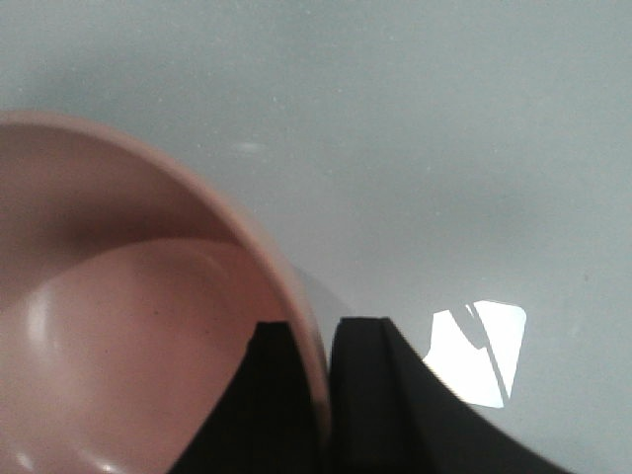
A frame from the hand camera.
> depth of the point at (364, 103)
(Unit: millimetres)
It's roughly 171mm from the lens.
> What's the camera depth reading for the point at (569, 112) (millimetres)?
About 162mm.
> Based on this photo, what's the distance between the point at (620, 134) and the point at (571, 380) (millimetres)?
roughly 85mm
